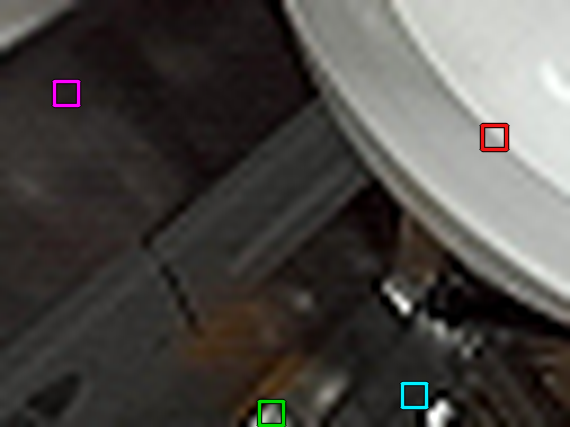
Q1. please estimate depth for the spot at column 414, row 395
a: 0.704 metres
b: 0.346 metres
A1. a

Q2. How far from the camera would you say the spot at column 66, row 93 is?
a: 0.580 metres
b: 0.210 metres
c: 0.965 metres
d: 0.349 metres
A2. b

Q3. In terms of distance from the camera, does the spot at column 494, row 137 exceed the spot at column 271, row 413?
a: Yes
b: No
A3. b

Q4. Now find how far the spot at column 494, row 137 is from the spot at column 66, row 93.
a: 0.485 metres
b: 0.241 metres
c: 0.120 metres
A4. c

